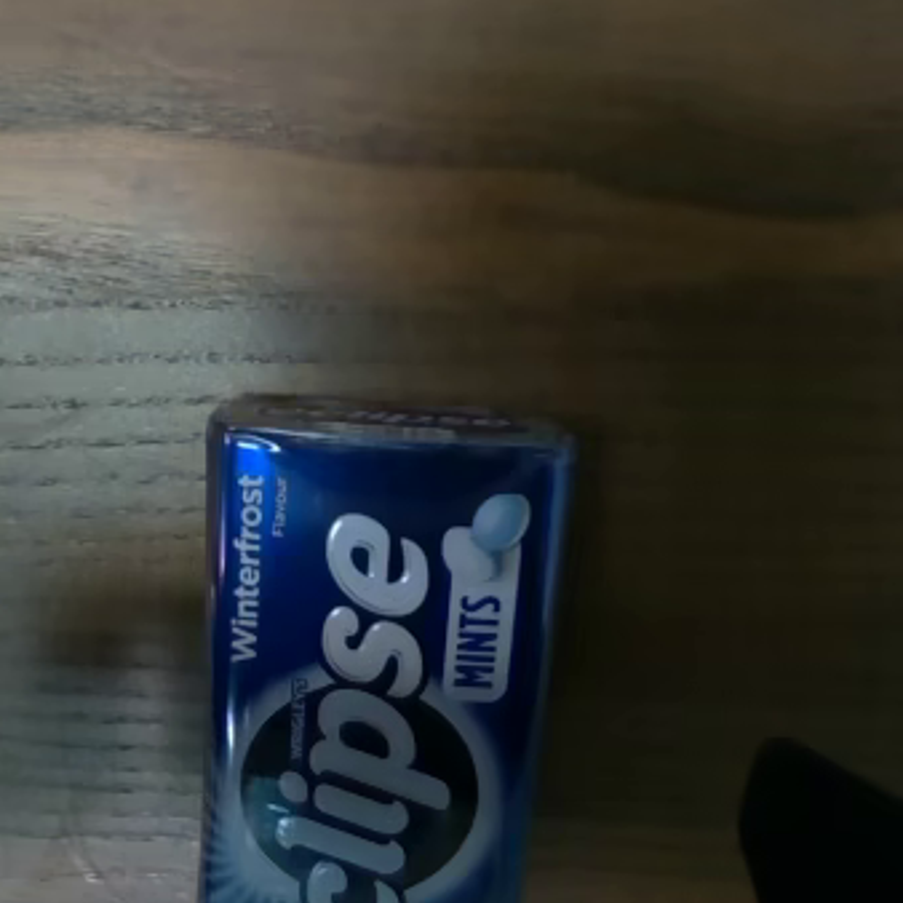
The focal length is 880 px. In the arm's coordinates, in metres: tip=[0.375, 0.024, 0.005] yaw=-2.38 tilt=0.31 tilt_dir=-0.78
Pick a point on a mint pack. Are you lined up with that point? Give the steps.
Mint pack: pixel (388, 701)
Going straight down, the gripper lands at: (336, 736)
Offset right in the picture ≈ 0.006 m
Offset up in the picture ≈ 0.006 m
Picture right, in the arm's axes = (cos(yaw), sin(yaw)) = (cos(-2.38), sin(-2.38)) = (-0.724, -0.690)
Picture up, in the arm's axes = (-sin(yaw), cos(yaw)) = (0.690, -0.724)
Move = offset right × picture right + offset up × picture up = 0.006 × (-0.724, -0.690) + 0.006 × (0.690, -0.724) = (0.000, -0.008) m
New position = tip + move = (0.375, 0.024) + (0.000, -0.008) = (0.375, 0.016) m
Distance to move = √(0.000² + (-0.008)²) = 0.008 m
Lined up (within 0.02 m)? 0.008 < 0.02, so yes
